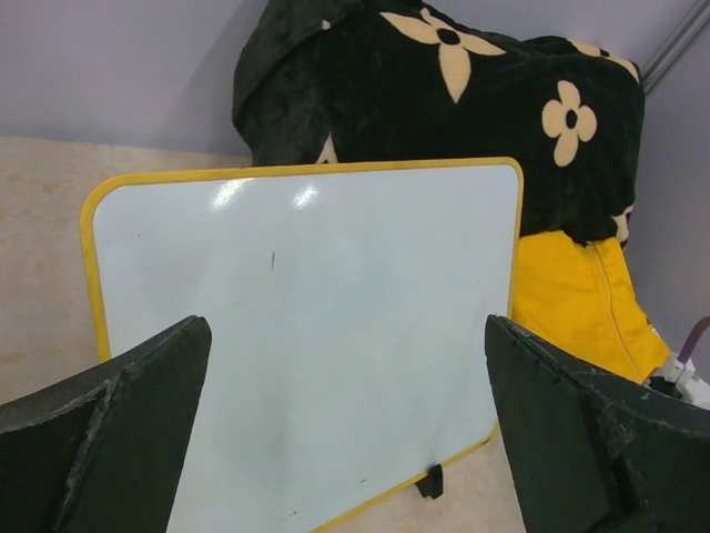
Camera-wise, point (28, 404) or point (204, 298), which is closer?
Point (28, 404).

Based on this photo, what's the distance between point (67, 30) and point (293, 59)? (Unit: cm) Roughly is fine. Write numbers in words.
Twenty-five centimetres.

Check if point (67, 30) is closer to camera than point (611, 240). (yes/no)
Yes.

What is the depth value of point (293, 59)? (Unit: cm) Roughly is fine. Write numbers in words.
Fifty centimetres.

